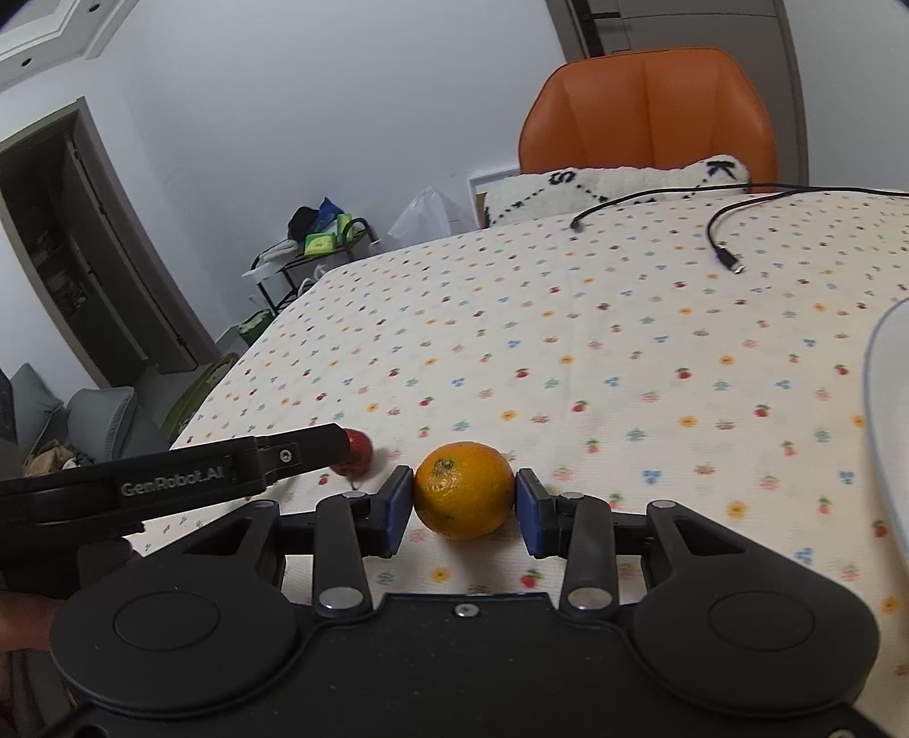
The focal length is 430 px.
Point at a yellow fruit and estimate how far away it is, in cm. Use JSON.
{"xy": [465, 482], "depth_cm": 12.6}
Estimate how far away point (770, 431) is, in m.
0.15
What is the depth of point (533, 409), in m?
0.21
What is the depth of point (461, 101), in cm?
134.4
